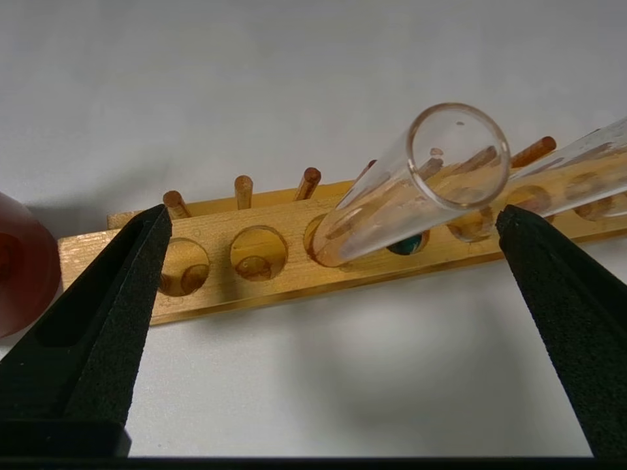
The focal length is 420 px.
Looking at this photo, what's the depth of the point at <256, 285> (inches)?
Roughly 6.2 in

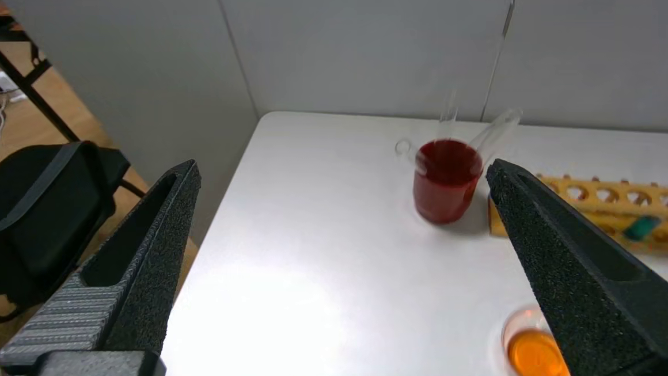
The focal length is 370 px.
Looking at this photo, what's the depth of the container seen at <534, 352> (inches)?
Roughly 16.1 in

